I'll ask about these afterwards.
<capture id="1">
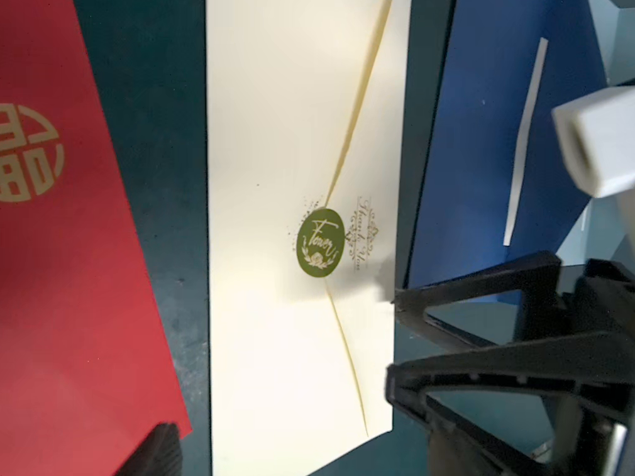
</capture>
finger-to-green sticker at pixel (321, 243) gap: 0.107 m
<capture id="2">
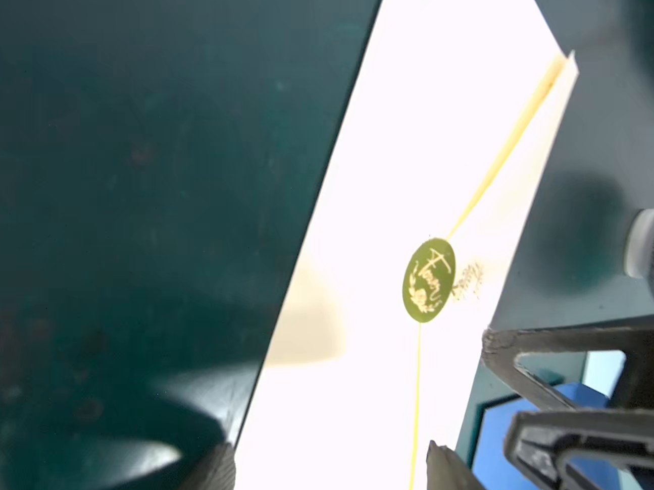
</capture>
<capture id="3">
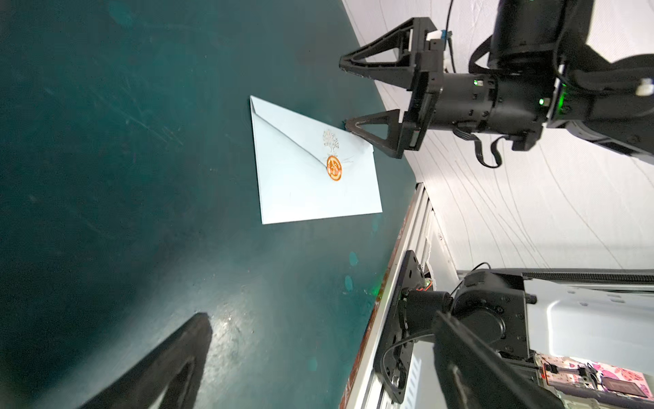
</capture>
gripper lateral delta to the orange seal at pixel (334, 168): 0.014 m to the right
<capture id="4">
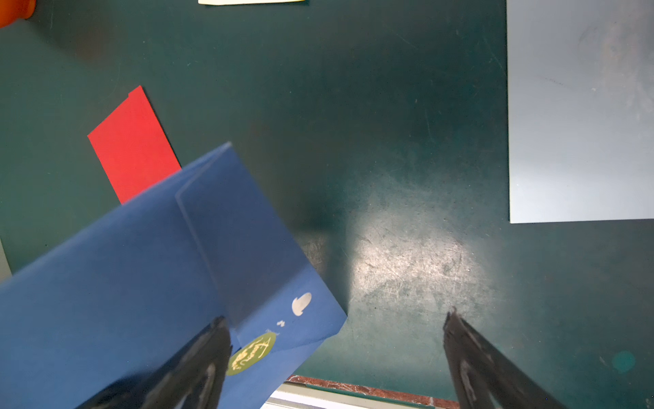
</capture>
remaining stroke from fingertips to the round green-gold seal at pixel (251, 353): 0.018 m
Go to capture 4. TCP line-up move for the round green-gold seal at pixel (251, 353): 0.047 m to the left, 0.043 m down
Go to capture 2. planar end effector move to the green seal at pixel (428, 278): 0.036 m to the right, 0.028 m up
